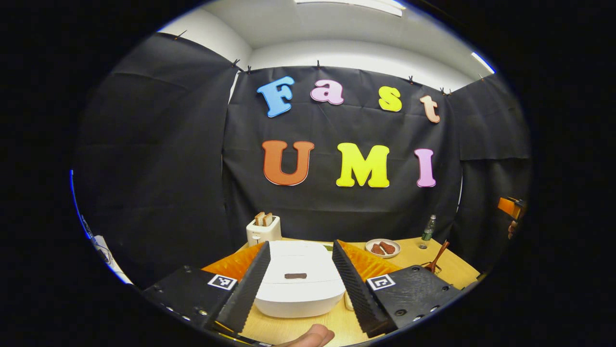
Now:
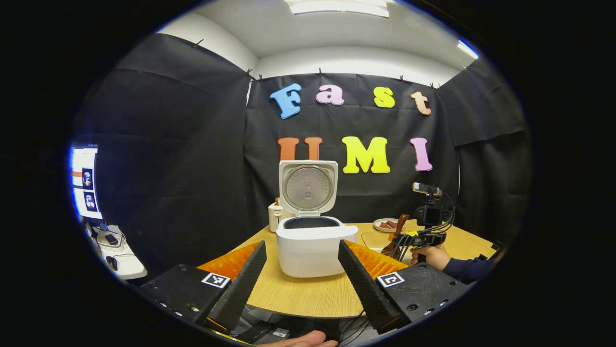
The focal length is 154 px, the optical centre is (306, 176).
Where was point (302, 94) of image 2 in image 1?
[295, 89]
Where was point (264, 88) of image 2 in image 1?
[252, 81]
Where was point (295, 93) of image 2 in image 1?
[287, 88]
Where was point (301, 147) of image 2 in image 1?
[289, 153]
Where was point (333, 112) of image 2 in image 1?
[329, 112]
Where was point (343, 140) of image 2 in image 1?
[339, 146]
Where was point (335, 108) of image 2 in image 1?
[332, 108]
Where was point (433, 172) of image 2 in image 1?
[436, 189]
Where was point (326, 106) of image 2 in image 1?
[322, 105]
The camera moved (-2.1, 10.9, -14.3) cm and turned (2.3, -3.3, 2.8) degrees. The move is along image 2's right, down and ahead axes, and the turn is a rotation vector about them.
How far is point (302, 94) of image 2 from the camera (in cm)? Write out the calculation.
In image 1: (295, 89)
Lens distortion: too large to triangulate
Depth ≈ 103.2 cm
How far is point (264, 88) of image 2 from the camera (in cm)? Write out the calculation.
In image 1: (252, 81)
Lens distortion: too large to triangulate
Depth ≈ 106.4 cm
